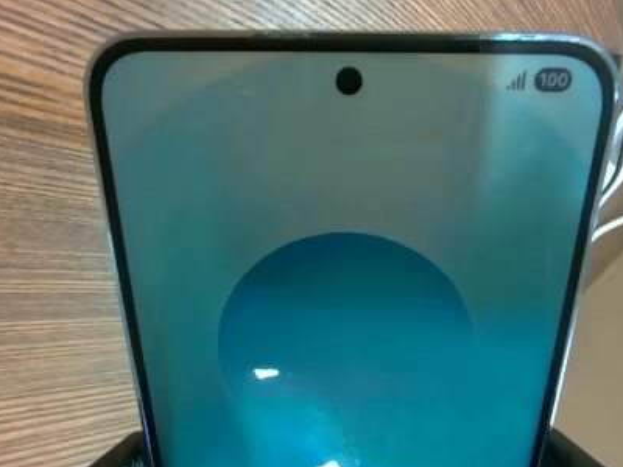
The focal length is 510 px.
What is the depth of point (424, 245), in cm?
7.3
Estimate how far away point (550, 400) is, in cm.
8.3
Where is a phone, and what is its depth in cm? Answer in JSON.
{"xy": [351, 176], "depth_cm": 6.9}
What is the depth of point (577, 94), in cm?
6.5
